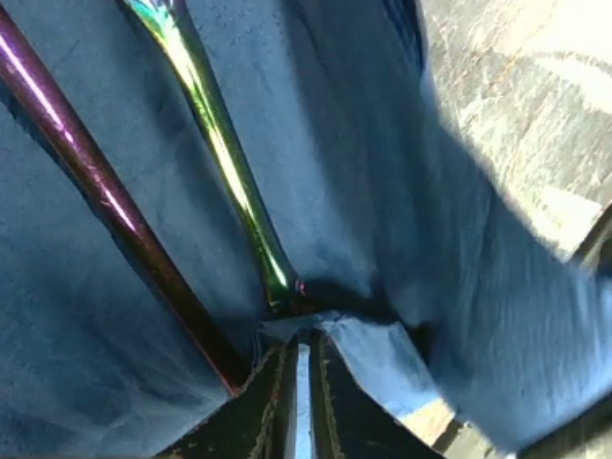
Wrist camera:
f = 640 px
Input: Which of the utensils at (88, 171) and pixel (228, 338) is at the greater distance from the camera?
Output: pixel (228, 338)
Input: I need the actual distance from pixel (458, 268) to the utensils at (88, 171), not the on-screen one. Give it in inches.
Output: approx. 3.0 inches
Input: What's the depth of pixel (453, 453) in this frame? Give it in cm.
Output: approx. 31.1 centimeters
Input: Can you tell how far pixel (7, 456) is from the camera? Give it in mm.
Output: approx. 101 millimeters
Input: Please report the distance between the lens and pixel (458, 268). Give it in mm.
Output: approx. 130 millimeters
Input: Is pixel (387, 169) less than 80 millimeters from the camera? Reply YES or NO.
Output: NO
